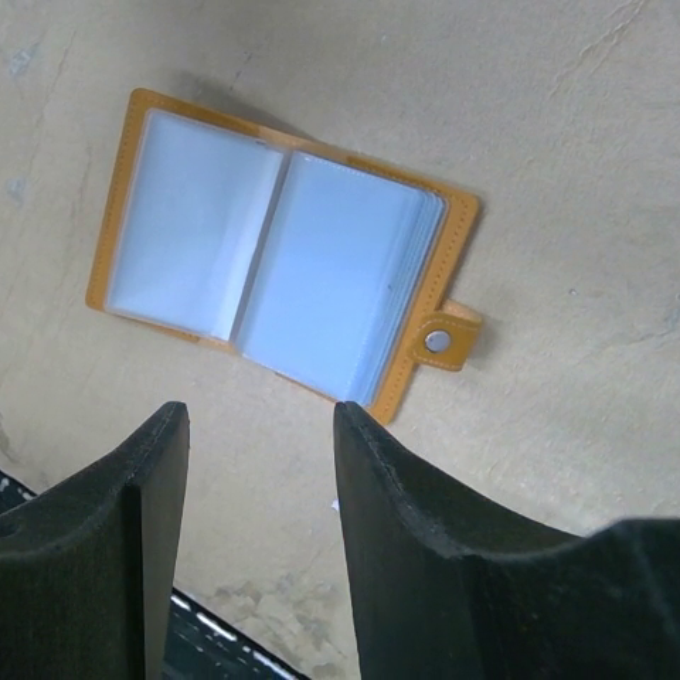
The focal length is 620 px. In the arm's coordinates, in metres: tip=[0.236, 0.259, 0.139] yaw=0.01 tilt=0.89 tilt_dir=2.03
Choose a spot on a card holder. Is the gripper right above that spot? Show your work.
Card holder: at (282, 244)
Spot straight below the gripper: (402, 354)
Error right in the image ≈ -0.053 m
Error up in the image ≈ 0.047 m
Image right, in the arm's axes = (cos(yaw), sin(yaw)) = (cos(0.01), sin(0.01)) = (1.000, 0.010)
Image up, in the arm's axes = (-sin(yaw), cos(yaw)) = (-0.010, 1.000)
Move = error right × image right + error up × image up = -0.053 × (1.000, 0.010) + 0.047 × (-0.010, 1.000) = (-0.053, 0.046) m
Goal = tip + move = (0.236, 0.259) + (-0.053, 0.046) = (0.183, 0.305) m
Distance to move = √((-0.053)² + 0.046²) = 0.070 m
Lined up (within 0.02 m)? 0.070 ≥ 0.02, so no
